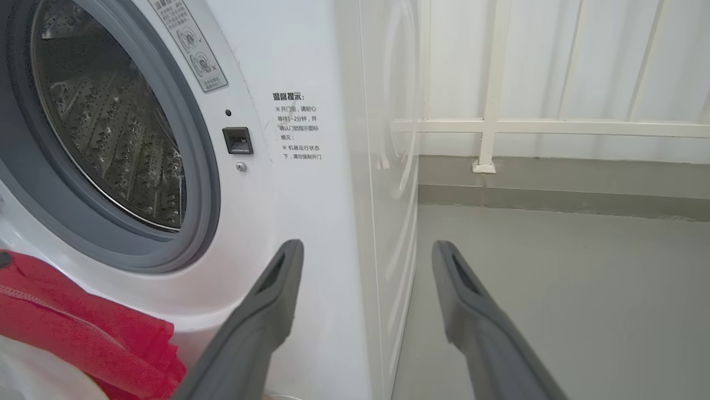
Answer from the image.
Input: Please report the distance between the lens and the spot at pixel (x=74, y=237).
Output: around 15.6 in
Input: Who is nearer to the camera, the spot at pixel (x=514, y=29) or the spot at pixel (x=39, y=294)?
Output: the spot at pixel (x=39, y=294)
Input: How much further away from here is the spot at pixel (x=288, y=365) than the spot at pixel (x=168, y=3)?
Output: around 5.5 in
